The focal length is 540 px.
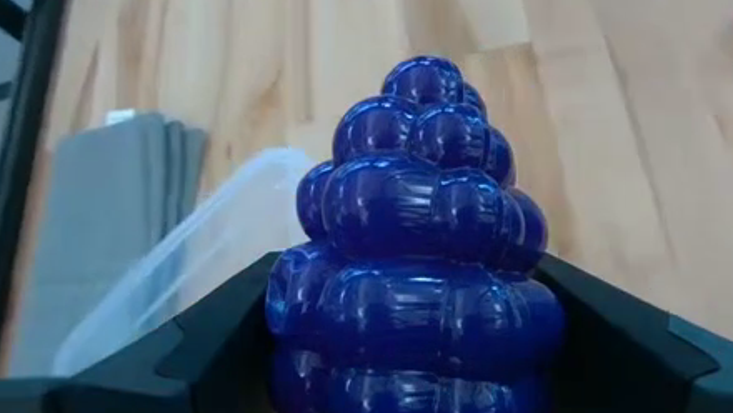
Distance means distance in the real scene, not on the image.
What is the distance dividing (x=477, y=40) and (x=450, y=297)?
325 mm

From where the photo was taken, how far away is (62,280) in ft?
1.236

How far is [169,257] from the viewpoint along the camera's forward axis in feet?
0.923

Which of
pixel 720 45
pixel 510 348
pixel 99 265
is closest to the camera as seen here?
pixel 510 348

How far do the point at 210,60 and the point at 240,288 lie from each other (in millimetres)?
378

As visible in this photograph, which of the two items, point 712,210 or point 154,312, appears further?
point 154,312

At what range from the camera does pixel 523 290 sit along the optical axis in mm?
82

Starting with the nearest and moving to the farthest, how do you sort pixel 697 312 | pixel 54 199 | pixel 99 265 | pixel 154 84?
pixel 697 312, pixel 99 265, pixel 54 199, pixel 154 84

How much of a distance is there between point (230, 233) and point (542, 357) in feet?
1.023

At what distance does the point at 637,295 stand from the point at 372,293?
10.26 inches

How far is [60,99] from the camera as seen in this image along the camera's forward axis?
1.506ft

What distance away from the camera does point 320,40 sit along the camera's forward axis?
1.324ft

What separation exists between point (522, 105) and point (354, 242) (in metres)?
0.289

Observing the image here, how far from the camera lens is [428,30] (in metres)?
0.381

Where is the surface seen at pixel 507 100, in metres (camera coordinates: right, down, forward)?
(0.090, -0.068, 0.347)

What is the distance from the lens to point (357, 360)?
76mm

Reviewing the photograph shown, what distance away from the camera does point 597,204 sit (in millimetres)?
311

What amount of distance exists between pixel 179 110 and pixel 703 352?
0.410 m

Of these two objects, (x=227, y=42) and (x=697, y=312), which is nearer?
(x=697, y=312)

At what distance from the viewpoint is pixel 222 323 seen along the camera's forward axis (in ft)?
0.240

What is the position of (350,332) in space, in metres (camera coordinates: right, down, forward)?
(-0.002, 0.017, 0.075)

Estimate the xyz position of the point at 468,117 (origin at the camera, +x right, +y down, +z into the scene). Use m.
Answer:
(0.017, -0.015, 0.091)

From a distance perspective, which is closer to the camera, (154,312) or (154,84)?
(154,312)
